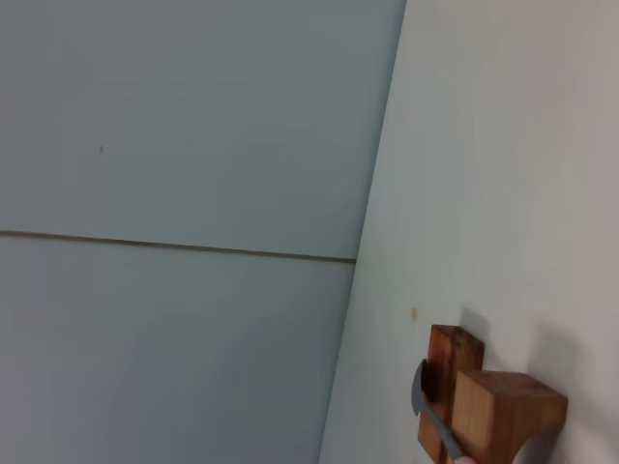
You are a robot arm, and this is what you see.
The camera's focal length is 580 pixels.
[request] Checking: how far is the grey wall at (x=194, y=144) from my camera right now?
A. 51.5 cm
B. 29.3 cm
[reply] A.
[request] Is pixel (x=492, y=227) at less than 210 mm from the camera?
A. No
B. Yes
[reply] A.
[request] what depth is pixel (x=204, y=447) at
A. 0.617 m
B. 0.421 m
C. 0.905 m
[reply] A.
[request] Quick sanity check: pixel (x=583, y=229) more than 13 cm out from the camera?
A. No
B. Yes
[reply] B.
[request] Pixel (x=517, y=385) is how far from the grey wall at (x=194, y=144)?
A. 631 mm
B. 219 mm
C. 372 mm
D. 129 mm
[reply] C.
